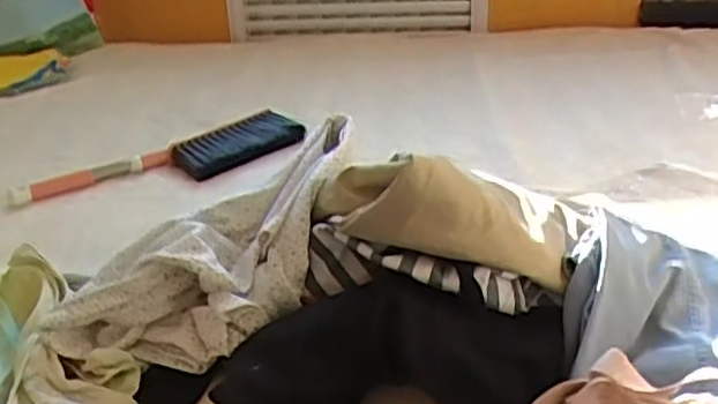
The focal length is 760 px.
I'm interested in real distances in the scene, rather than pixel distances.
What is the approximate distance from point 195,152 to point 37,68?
37.7 centimetres

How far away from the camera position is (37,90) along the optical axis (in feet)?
3.83

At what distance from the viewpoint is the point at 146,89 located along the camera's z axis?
1153 mm

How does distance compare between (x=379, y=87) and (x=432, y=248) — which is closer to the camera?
(x=432, y=248)

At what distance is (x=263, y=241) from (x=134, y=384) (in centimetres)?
16.1

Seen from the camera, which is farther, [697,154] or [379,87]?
[379,87]

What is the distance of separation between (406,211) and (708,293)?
0.953 feet

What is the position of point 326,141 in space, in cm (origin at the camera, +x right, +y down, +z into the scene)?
(-3.3, -6.1, 76.1)

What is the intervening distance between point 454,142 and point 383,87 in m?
0.14

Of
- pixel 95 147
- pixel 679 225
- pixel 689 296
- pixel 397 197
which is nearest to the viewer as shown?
pixel 397 197

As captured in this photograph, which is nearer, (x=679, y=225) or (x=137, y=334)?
(x=137, y=334)

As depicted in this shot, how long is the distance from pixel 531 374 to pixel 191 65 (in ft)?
2.65

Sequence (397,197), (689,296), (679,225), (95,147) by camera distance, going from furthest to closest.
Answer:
(95,147) → (679,225) → (689,296) → (397,197)

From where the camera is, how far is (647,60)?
1.19m

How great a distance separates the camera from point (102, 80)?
1159mm

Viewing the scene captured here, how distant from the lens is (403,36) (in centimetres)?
127.2

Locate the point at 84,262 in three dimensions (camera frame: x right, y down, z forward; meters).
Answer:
(-0.308, 0.068, 0.854)

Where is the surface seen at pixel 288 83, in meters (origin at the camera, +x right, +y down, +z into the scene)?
(-0.113, -0.189, 1.210)

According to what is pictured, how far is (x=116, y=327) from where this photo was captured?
0.67m

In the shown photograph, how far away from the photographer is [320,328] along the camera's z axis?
60.0 cm

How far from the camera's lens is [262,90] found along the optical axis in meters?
1.22

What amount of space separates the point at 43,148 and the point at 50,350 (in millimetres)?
491

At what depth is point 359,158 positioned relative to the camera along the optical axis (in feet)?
3.38
